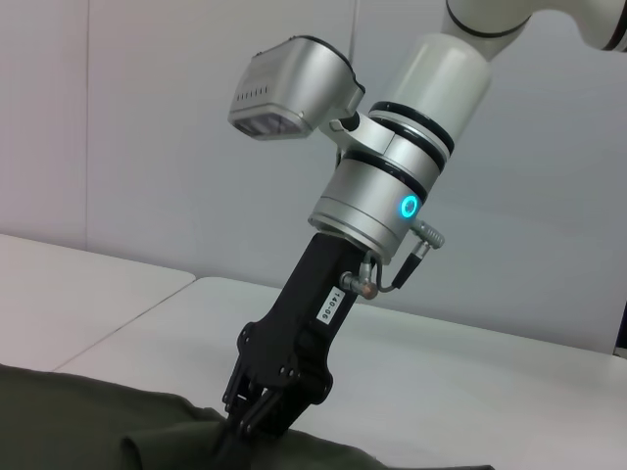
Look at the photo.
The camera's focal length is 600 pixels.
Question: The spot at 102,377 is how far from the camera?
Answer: 57.4 cm

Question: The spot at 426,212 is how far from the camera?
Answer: 80.6 cm

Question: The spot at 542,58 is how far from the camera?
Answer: 73.1 cm

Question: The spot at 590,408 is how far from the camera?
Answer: 61.9 cm

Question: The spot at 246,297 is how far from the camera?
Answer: 82.3 cm

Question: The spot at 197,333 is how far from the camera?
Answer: 69.1 cm

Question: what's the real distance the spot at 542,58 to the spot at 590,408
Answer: 41.0 cm

